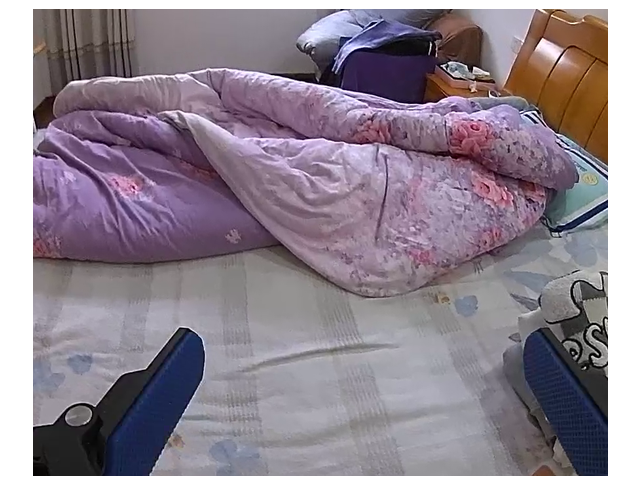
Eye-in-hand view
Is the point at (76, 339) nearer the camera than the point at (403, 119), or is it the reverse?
point at (76, 339)

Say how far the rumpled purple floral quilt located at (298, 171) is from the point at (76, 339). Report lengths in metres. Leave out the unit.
0.650

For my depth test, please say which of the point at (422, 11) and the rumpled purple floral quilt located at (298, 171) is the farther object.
point at (422, 11)

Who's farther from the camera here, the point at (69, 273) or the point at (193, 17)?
point at (193, 17)

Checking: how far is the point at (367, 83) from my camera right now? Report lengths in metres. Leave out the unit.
2.101

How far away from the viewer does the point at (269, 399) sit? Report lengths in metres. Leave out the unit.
0.682

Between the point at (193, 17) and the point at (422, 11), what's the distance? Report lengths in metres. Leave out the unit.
1.685

